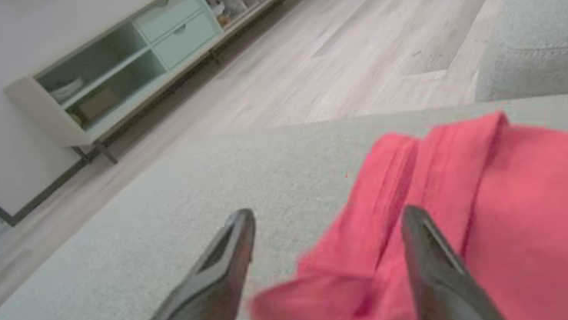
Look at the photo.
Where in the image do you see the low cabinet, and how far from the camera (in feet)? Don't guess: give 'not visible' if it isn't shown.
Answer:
(x=139, y=51), 6.5 feet
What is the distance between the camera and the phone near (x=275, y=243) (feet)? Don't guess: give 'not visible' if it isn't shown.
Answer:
not visible
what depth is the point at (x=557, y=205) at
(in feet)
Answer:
0.3
